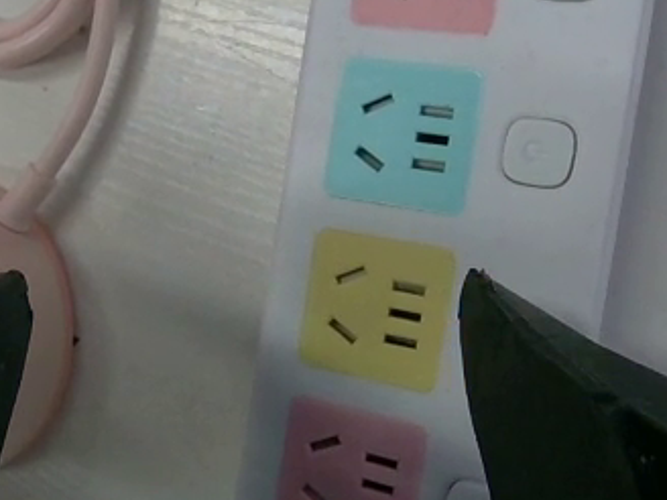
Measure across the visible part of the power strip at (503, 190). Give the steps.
Physical size: about 7.6 cm
Opposite edges: (291, 156), (618, 209)
Size in the image = sqrt((618 - 291)^2 + (209 - 156)^2) = 331 px
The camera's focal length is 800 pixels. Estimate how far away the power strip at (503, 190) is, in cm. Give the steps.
Depth = focal length * physical size / size in the image = 800 * 7.6 / 331 = 18.4 cm
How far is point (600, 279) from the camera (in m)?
0.173
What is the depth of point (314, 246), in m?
0.196
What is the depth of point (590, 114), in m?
0.174
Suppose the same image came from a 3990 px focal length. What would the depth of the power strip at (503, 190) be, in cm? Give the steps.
Depth = focal length * physical size / size in the image = 3990 * 7.6 / 331 = 91.6 cm
